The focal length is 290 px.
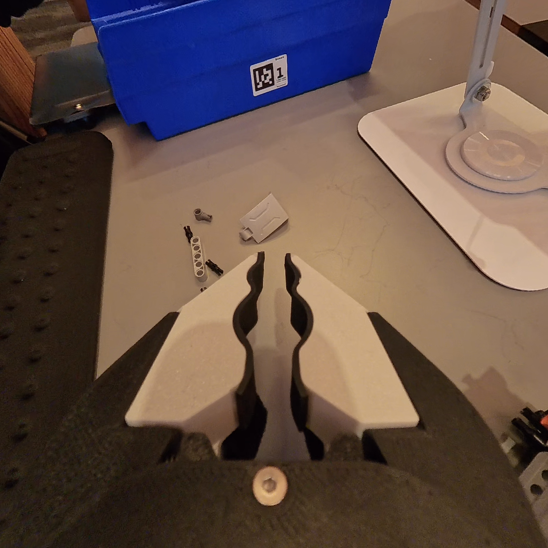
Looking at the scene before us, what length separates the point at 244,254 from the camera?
23.5 centimetres

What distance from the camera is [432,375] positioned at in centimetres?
7.4

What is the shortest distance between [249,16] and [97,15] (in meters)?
0.241

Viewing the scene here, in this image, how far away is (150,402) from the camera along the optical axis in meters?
0.066

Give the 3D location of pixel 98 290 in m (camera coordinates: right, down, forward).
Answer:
(-0.134, 0.013, 0.223)

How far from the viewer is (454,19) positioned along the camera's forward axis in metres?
0.407

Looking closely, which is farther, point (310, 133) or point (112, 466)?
point (310, 133)

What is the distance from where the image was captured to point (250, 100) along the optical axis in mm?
324

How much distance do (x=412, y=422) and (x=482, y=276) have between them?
18.9 centimetres

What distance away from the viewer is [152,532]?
0.043 meters

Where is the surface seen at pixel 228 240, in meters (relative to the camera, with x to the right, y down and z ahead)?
(-0.037, -0.027, 0.244)

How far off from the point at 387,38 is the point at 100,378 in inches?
19.81

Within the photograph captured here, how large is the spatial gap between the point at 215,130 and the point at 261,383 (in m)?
0.270

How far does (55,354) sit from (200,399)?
0.551ft

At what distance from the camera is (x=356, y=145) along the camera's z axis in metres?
0.292

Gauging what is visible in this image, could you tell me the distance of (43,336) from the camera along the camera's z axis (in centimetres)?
18.8

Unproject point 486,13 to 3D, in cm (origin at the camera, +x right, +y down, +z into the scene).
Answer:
(16.0, -19.5, 22.8)

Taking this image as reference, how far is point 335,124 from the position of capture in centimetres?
31.1

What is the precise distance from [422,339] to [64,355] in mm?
228
